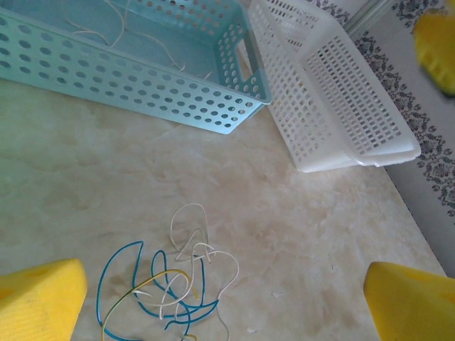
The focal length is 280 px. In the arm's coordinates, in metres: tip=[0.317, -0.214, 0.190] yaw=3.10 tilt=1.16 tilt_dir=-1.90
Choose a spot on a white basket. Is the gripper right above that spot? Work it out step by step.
White basket: at (311, 91)
Spot straight below the gripper: (101, 326)
Gap right in the picture: about 0.175 m
Gap up in the picture: about 0.278 m
Picture right, in the arm's axes = (cos(yaw), sin(yaw)) = (cos(3.10), sin(3.10)) = (-0.999, 0.042)
Picture up, in the arm's axes = (-sin(yaw), cos(yaw)) = (-0.042, -0.999)
Move = gap right * picture right + gap up * picture up = 0.175 * (-0.999, 0.042) + 0.278 * (-0.042, -0.999) = (-0.187, -0.270) m
New position = tip + move = (0.317, -0.214) + (-0.187, -0.270) = (0.130, -0.484) m
Distance to move = sqrt((-0.187)^2 + (-0.270)^2) = 0.328 m
Lined up (within 0.02 m)? 0.328 >= 0.02, so no
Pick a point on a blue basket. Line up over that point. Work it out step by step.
Blue basket: at (131, 74)
Spot straight below the gripper: (101, 326)
Gap right in the picture: about -0.040 m, ignoring height (the point only appears right of the landing spot because of the viewpoint)
Gap up in the picture: about 0.208 m
Picture right, in the arm's axes = (cos(yaw), sin(yaw)) = (cos(3.10), sin(3.10)) = (-0.999, 0.042)
Picture up, in the arm's axes = (-sin(yaw), cos(yaw)) = (-0.042, -0.999)
Move = gap right * picture right + gap up * picture up = -0.040 * (-0.999, 0.042) + 0.208 * (-0.042, -0.999) = (0.031, -0.209) m
New position = tip + move = (0.317, -0.214) + (0.031, -0.209) = (0.348, -0.423) m
Distance to move = sqrt(0.031^2 + (-0.209)^2) = 0.211 m
Lined up before moving (within 0.02 m)? 0.211 >= 0.02, so no
